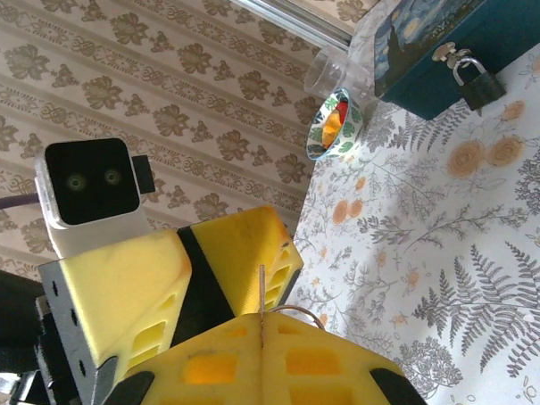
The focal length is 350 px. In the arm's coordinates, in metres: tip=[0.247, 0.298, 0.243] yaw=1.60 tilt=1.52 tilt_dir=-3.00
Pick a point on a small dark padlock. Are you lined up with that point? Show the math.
Small dark padlock: at (476, 82)
Going straight down, the gripper lands: right of the picture
Gap right in the picture ~ 0.084 m (as if seen from straight overhead; perspective puts the point's pixel left of the landing spot)
Gap up in the picture ~ 0.281 m
Picture right, in the arm's axes = (cos(yaw), sin(yaw)) = (cos(1.60), sin(1.60)) = (-0.029, 1.000)
Picture up, in the arm's axes = (-sin(yaw), cos(yaw)) = (-1.000, -0.029)
Move = gap right * picture right + gap up * picture up = 0.084 * (-0.029, 1.000) + 0.281 * (-1.000, -0.029) = (-0.283, 0.076) m
Goal = tip + move = (0.247, 0.298) + (-0.283, 0.076) = (-0.036, 0.374) m
Length of the move = sqrt((-0.283)**2 + 0.076**2) = 0.293 m
Lined up (within 0.02 m)? 0.293 >= 0.02, so no
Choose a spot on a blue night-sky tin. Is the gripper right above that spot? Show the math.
Blue night-sky tin: at (419, 39)
Going straight down, the gripper lands: right of the picture
Gap right in the picture ~ 0.094 m (as if seen from straight overhead; perspective puts the point's pixel left of the landing spot)
Gap up in the picture ~ 0.329 m
Picture right, in the arm's axes = (cos(yaw), sin(yaw)) = (cos(1.60), sin(1.60)) = (-0.029, 1.000)
Picture up, in the arm's axes = (-sin(yaw), cos(yaw)) = (-1.000, -0.029)
Move = gap right * picture right + gap up * picture up = 0.094 * (-0.029, 1.000) + 0.329 * (-1.000, -0.029) = (-0.332, 0.084) m
Goal = tip + move = (0.247, 0.298) + (-0.332, 0.084) = (-0.085, 0.382) m
Length of the move = sqrt((-0.332)**2 + 0.084**2) = 0.342 m
Lined up (within 0.02 m)? 0.342 >= 0.02, so no
